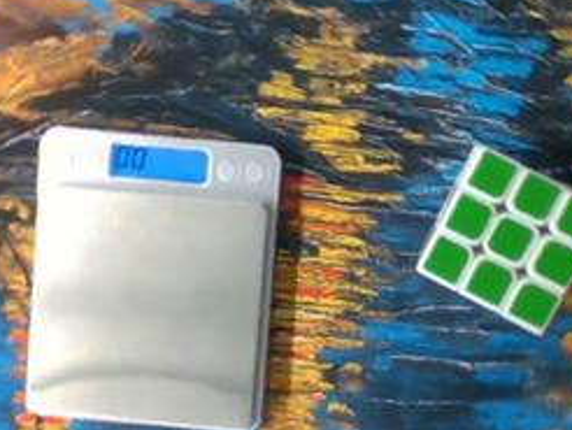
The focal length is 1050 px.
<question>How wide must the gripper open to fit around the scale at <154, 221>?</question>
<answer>Around 10.5 centimeters.</answer>
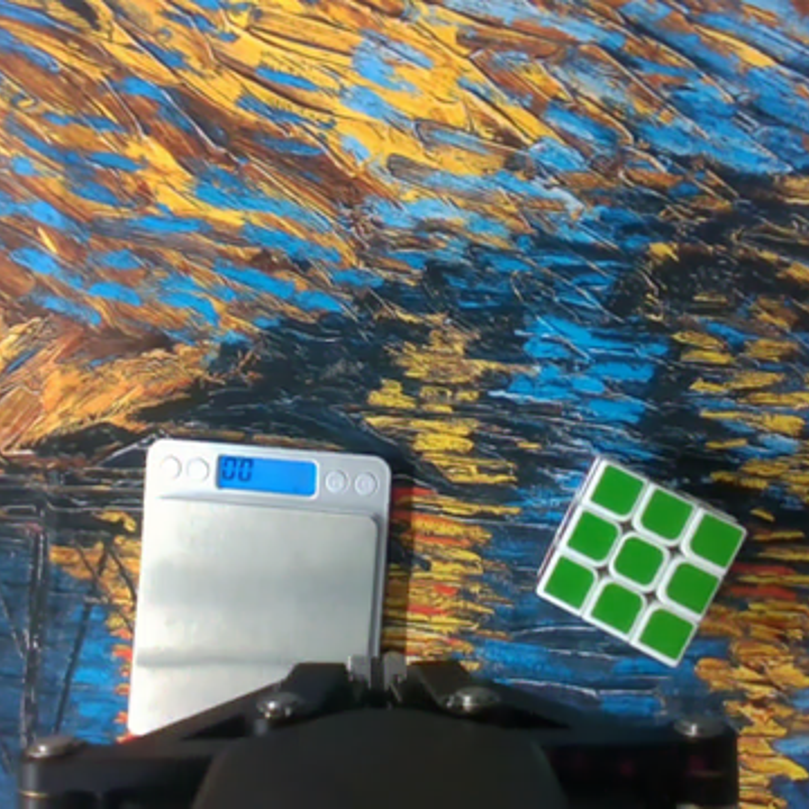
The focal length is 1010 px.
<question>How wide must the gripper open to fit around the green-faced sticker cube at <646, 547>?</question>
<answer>Around 5.7 centimeters.</answer>
